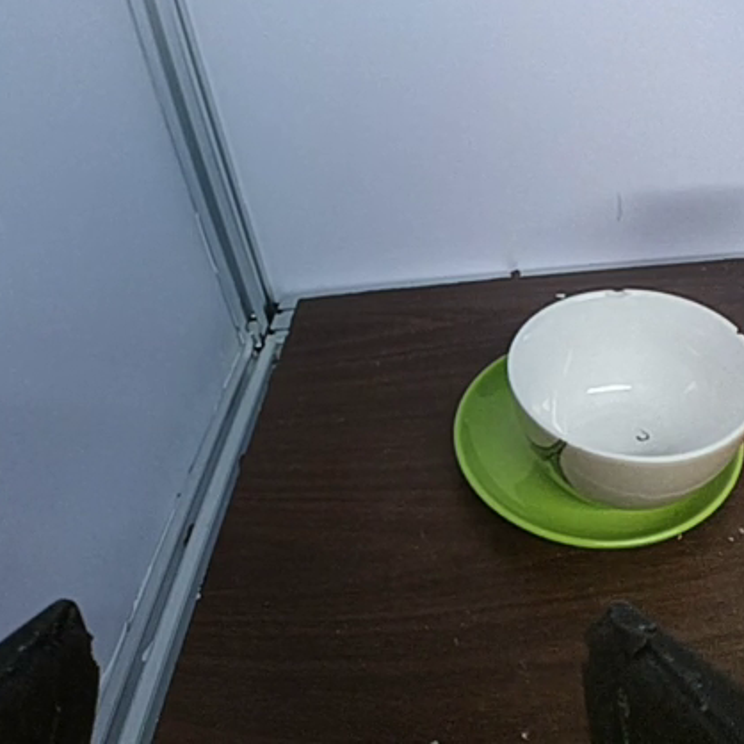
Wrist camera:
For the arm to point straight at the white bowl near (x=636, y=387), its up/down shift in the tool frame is 5.4 cm down.
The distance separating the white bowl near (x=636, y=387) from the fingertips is 24.5 cm.
